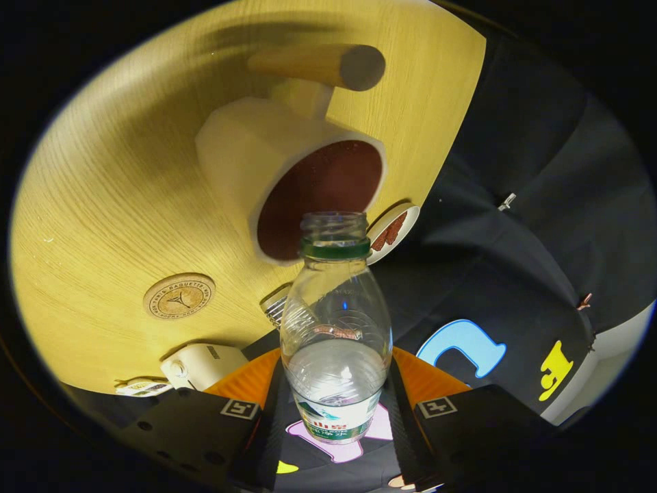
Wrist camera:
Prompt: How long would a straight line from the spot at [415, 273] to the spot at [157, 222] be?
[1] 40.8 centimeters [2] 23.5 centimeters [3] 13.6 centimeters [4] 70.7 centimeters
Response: 4

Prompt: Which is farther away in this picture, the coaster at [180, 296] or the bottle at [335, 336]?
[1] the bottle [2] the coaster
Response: 2

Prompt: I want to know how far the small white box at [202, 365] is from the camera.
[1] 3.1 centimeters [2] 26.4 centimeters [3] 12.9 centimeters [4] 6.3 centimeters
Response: 2

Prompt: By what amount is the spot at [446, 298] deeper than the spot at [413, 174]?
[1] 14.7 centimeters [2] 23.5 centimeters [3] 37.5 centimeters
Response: 2

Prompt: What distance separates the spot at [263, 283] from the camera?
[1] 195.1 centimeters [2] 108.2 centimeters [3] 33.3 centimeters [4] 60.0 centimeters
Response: 3

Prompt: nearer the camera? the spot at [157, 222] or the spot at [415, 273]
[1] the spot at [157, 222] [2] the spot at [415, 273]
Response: 1

